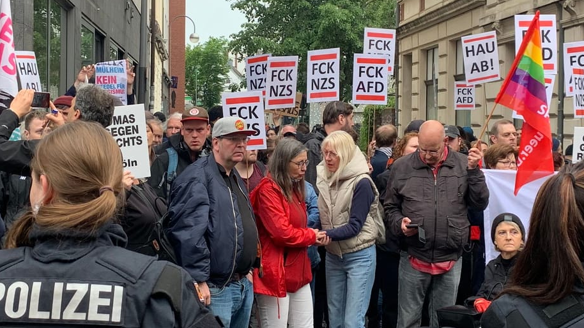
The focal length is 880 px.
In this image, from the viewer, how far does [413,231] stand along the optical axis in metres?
6.63

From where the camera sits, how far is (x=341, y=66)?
3936 cm

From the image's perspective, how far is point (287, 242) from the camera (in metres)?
6.05

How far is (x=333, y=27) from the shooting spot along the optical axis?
3630 centimetres

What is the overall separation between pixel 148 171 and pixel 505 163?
3512 mm

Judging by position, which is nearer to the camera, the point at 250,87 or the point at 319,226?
the point at 319,226

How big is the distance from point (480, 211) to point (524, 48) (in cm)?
139

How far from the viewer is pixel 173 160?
20.8 ft

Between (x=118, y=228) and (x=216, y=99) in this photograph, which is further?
(x=216, y=99)

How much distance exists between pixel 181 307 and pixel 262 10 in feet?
120

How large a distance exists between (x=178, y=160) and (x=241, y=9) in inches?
1314

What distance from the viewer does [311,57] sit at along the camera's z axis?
42.2 ft

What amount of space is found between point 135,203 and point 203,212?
1.72 feet

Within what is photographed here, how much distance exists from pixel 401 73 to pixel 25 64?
23.1m

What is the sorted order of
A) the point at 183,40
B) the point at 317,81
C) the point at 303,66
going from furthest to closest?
the point at 183,40
the point at 303,66
the point at 317,81

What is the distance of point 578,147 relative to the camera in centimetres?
818

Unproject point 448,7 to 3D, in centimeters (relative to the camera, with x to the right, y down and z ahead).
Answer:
(431, -432, 2424)

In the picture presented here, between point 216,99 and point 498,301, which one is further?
point 216,99

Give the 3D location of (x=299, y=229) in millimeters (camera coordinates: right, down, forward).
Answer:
(50, 453, 6128)

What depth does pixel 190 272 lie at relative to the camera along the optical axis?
5265 millimetres

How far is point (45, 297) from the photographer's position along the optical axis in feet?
7.52

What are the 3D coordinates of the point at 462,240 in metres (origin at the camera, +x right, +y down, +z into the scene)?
(1.27, 0.57, 6.62)

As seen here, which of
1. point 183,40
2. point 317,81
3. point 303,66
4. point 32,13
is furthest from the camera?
point 183,40
